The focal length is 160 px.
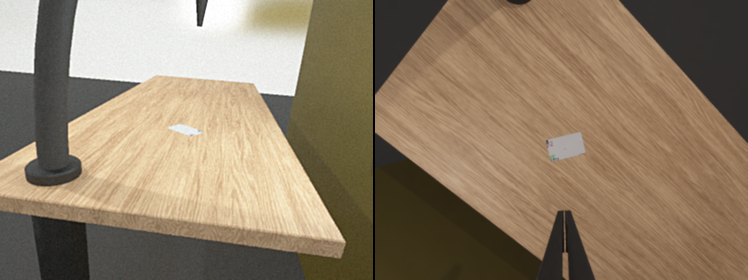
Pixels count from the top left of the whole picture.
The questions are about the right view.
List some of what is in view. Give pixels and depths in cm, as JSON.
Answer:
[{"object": "card", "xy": [566, 146], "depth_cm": 39.4}]

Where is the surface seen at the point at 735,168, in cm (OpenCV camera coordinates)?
(44.1, 7.2, 41.8)

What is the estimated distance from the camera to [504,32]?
354mm

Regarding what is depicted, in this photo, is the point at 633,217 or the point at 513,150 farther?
the point at 633,217

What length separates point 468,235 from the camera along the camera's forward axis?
61.5cm

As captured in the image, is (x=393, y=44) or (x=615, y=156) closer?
(x=615, y=156)

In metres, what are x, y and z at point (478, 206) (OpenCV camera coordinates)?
(-0.206, 0.164, 0.409)

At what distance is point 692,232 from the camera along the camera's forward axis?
1.443 ft

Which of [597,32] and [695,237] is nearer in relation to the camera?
[597,32]

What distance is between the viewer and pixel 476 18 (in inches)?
13.73

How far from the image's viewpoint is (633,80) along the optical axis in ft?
1.240

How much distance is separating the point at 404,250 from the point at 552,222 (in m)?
0.417

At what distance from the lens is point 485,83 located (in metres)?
0.368

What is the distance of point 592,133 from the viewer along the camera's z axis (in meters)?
0.393

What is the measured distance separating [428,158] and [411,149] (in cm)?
4.1

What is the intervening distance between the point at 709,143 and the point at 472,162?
577mm

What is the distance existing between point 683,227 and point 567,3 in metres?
0.613

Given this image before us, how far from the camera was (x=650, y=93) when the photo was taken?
383 millimetres
